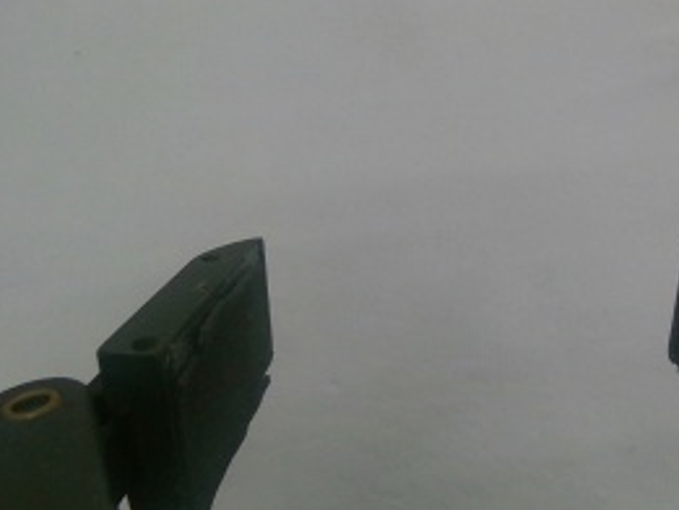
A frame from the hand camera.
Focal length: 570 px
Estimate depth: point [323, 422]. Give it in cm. 13.6 centimetres
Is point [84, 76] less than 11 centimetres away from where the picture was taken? nope
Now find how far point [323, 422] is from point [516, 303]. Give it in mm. 60 millimetres
